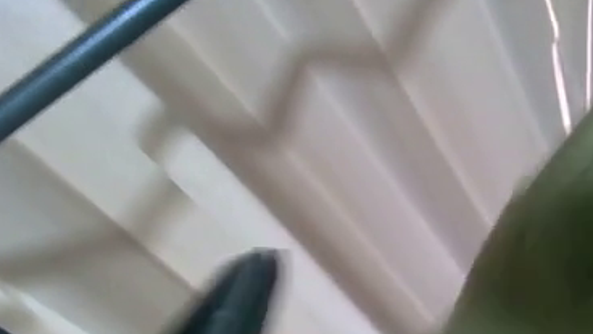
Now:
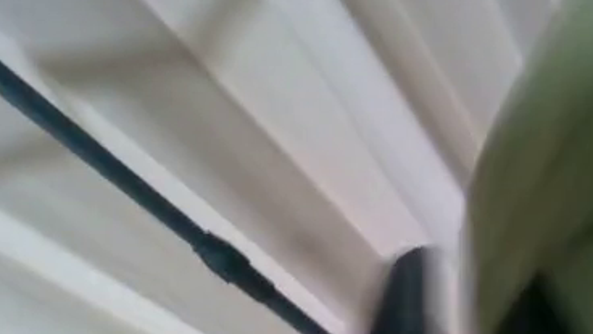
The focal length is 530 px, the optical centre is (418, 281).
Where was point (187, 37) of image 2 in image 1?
[128, 224]
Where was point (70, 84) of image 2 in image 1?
[14, 280]
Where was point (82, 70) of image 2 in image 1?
[27, 266]
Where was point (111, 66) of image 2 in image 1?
[55, 259]
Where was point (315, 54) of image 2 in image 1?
[239, 241]
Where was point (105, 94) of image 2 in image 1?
[47, 284]
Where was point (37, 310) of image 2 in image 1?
out of view
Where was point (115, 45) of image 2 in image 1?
[59, 241]
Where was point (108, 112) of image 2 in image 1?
[50, 299]
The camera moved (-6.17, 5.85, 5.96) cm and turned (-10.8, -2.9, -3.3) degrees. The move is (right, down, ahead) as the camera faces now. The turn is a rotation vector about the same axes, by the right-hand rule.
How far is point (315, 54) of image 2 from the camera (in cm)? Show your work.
In image 1: (239, 241)
Lens distortion: small
Corrected for the turn = (239, 241) rotated by (10.8, 2.9, 3.3) degrees = (268, 130)
Shift in y = 130 - 54 = 76 px
Pixels from centre = 130 - 281 = -151 px
Depth = (focal length × move down - pixels from centre × move ahead) / shift = (530 × 5.85 - (-151) × 5.96) / 76 = (3100.5 - (-899.96)) / 76 = 4000.46 / 76 = 52.6 cm
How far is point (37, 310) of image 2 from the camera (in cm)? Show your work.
In image 1: out of view, so can't triangulate
Depth ≈ 72.6 cm
